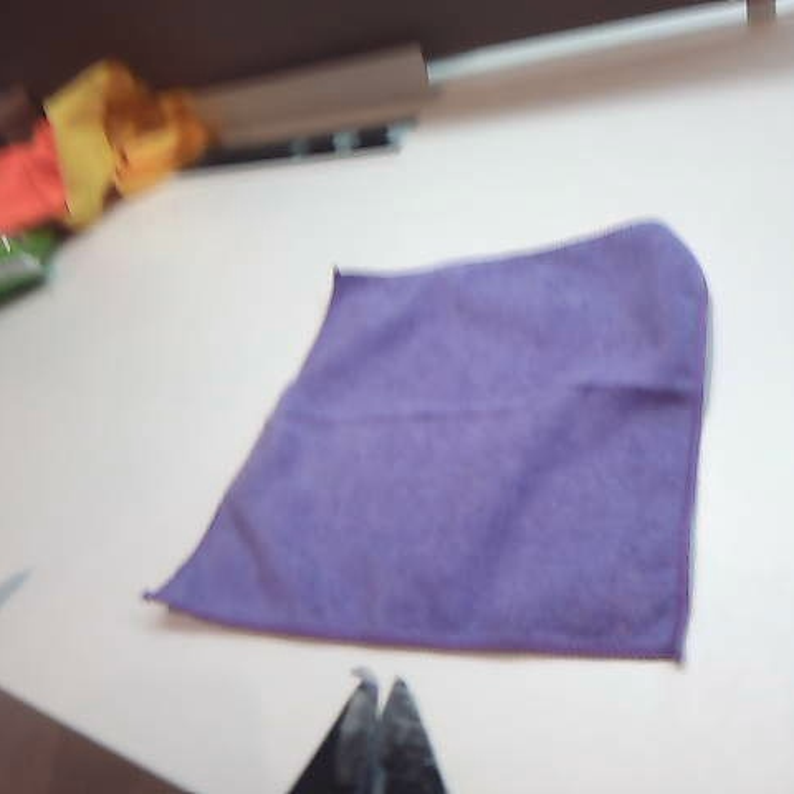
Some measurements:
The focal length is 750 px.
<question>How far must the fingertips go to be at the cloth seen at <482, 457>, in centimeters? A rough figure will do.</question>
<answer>about 33 centimeters</answer>
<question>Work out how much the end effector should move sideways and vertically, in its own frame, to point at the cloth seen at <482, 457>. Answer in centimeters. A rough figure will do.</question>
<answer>right: 2 centimeters, then down: 17 centimeters</answer>
